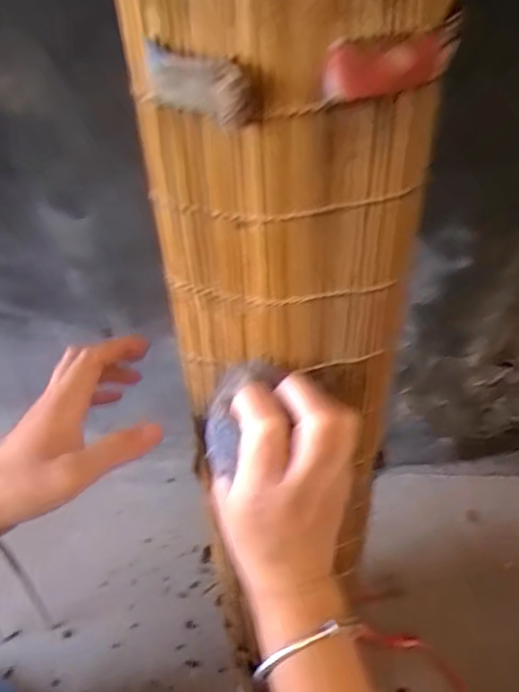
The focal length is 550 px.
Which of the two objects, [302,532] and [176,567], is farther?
[176,567]

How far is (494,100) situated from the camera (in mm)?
340

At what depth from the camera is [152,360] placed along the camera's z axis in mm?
622

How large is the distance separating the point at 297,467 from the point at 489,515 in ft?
2.191

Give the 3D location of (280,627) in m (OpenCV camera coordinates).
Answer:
(0.012, 0.160, 0.313)

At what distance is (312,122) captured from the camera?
0.234 metres

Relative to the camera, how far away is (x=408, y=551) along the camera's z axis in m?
0.816

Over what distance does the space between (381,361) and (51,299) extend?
13.88 inches

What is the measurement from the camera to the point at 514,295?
54.4cm

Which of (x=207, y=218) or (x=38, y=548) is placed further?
(x=38, y=548)

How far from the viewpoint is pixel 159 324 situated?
570 mm

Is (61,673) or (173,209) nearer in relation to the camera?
(173,209)

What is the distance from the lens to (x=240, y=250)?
0.900 feet

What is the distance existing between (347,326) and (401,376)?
1.202 feet

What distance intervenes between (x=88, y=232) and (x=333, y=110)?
0.305 metres

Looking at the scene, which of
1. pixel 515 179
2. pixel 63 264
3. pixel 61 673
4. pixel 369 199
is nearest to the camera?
pixel 369 199

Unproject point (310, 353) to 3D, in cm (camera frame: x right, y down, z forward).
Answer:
(2.9, 0.4, 31.8)

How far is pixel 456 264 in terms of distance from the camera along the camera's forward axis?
49.7cm

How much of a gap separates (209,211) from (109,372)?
0.584 feet

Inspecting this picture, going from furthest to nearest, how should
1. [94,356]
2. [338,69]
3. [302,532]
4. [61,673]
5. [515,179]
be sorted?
[61,673]
[515,179]
[94,356]
[302,532]
[338,69]

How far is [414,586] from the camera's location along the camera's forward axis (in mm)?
799

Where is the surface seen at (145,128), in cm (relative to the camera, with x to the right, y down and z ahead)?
(-5.1, -9.7, 24.4)

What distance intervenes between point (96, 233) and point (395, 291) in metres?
0.287
